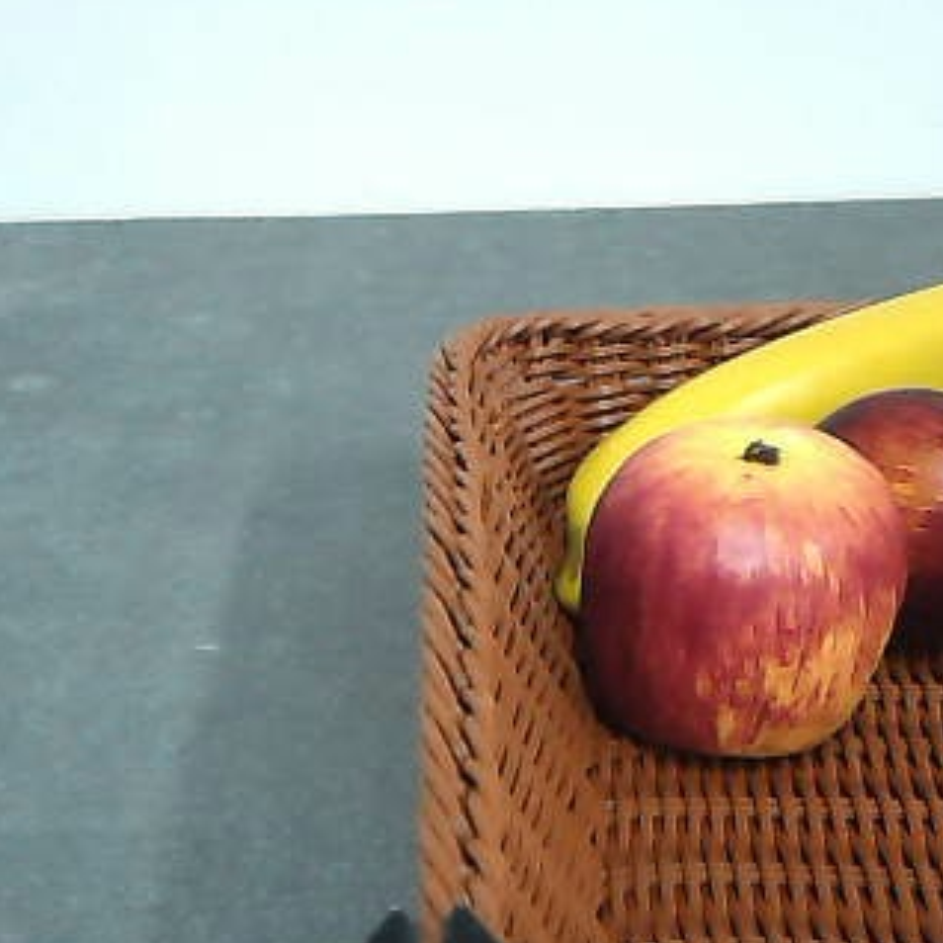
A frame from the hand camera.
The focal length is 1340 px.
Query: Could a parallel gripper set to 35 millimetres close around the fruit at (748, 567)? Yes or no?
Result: No.
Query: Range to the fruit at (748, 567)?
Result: Approx. 276 millimetres.
